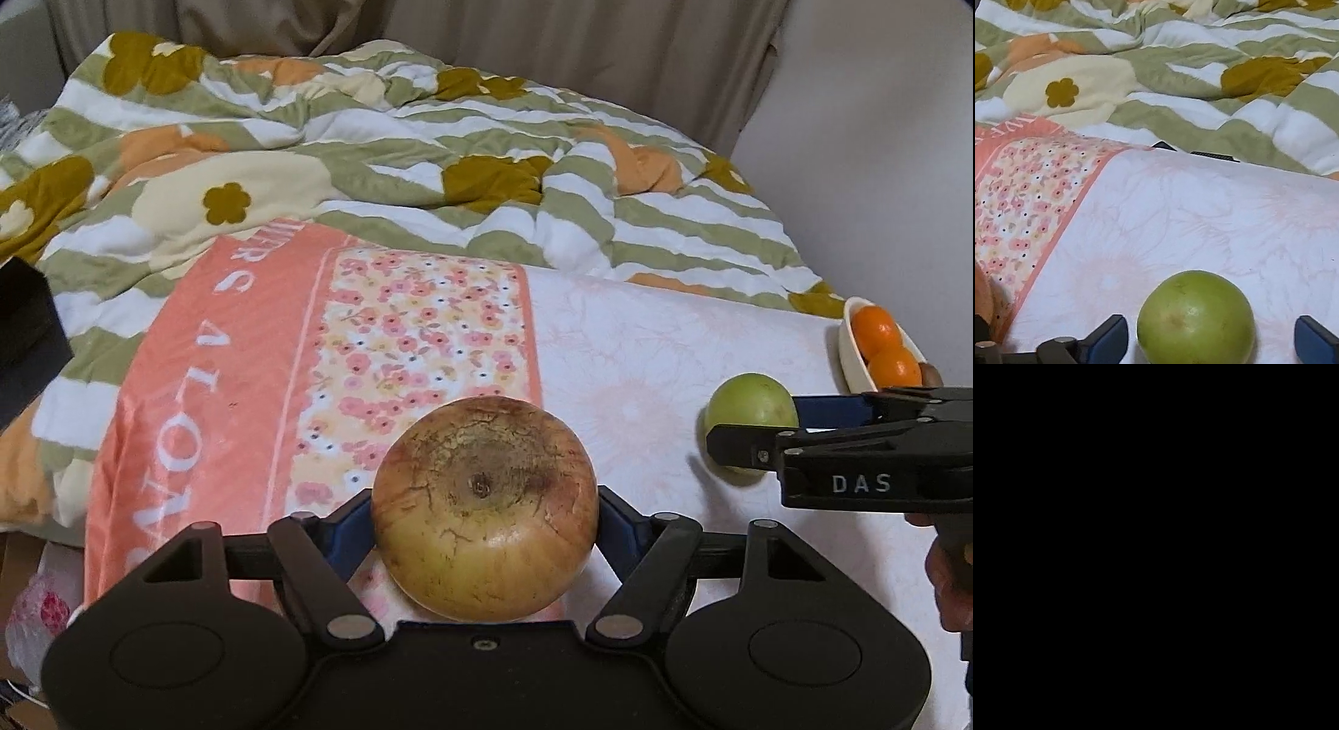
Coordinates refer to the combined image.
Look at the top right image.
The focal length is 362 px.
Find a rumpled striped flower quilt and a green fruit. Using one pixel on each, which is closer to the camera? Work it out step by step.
Rumpled striped flower quilt: at (1252, 83), depth ≈ 57.5 cm
Green fruit: at (1197, 328), depth ≈ 13.7 cm
Comparison: 13.7 < 57.5
Answer: green fruit
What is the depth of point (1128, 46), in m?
0.718
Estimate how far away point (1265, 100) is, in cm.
50.5
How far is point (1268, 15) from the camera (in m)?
0.763
